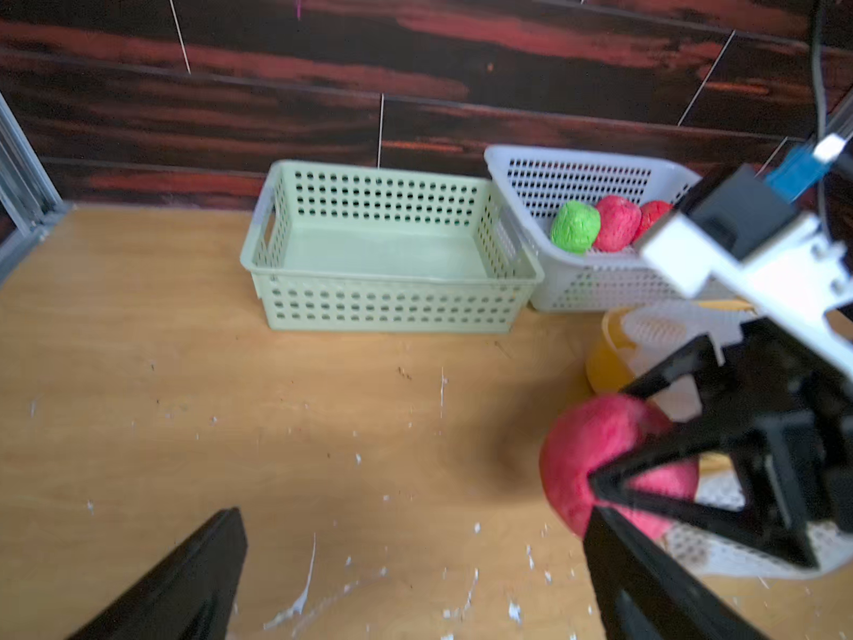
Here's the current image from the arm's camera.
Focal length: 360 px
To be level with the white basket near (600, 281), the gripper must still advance 30.7 centimetres.
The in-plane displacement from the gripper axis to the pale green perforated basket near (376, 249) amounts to 4.2 centimetres left and 4.6 centimetres down.
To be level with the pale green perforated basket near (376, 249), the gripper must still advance 40.9 centimetres.
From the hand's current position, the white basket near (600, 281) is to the right.
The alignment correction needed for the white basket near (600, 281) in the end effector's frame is 20.9 centimetres right and 5.0 centimetres down.
